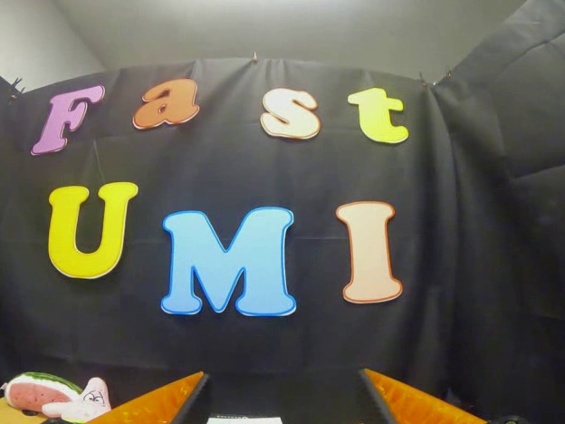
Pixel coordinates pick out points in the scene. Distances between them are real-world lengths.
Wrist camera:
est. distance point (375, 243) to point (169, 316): 60 centimetres.
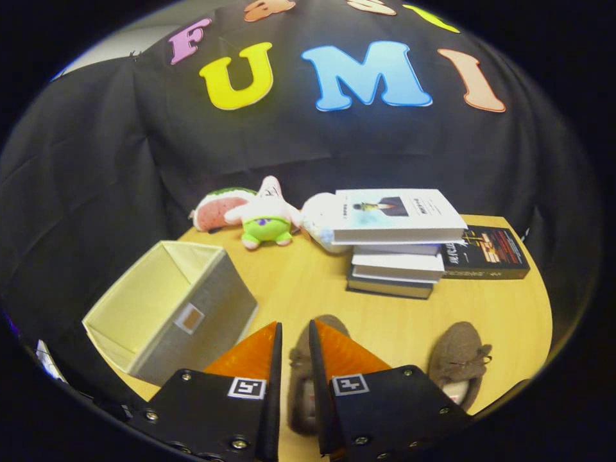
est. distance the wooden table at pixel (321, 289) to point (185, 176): 86 centimetres.
